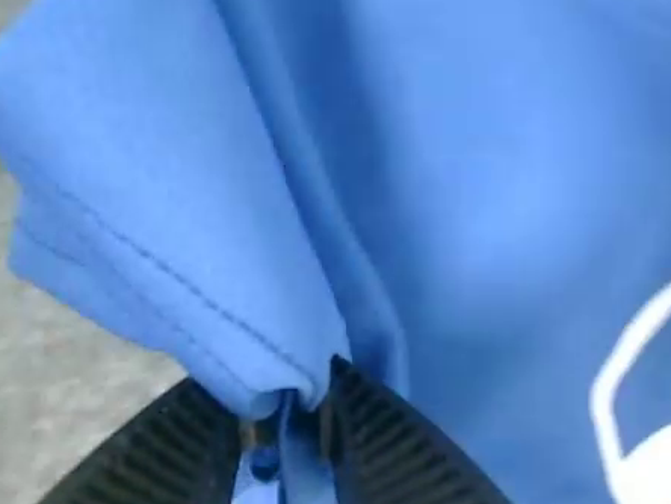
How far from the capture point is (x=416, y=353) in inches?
5.81

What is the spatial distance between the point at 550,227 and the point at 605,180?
1.4 cm

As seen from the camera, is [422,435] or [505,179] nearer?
[422,435]

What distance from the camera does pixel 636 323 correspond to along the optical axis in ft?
0.473

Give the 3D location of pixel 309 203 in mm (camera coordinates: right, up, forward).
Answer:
(-5, 10, 134)

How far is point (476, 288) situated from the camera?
0.463 feet

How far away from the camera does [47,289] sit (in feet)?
0.468

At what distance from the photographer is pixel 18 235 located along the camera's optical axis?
139 millimetres

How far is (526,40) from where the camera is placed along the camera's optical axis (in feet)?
0.406

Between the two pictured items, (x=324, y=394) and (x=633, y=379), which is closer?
(x=324, y=394)

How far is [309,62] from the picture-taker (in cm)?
12.5

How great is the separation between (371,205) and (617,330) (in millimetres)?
60

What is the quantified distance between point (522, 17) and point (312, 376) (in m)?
0.074

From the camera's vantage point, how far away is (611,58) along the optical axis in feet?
0.412

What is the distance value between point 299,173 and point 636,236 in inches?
2.72

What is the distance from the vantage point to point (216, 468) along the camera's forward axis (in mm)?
100

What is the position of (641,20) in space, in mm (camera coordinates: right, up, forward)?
(55, 41, 123)

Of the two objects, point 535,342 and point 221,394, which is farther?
point 535,342

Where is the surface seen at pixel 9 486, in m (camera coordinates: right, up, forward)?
(-0.080, -0.057, 0.168)

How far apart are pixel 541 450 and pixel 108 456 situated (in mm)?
100

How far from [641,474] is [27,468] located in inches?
5.70
